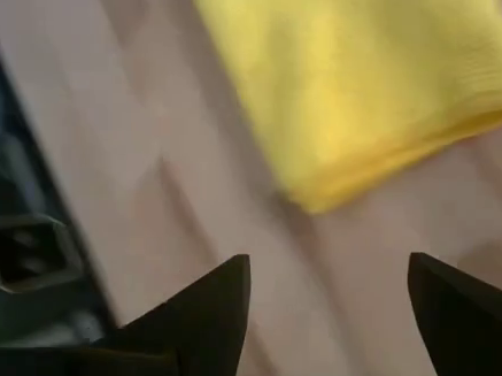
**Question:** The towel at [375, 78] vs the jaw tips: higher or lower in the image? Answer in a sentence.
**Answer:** The towel at [375, 78] is higher in the image.

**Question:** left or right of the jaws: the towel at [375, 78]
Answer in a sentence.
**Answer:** From the hand's current position, the towel at [375, 78] is to the right.

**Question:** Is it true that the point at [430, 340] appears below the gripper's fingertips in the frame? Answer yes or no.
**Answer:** Yes.

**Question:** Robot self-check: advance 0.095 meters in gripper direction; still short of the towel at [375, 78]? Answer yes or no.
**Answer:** no

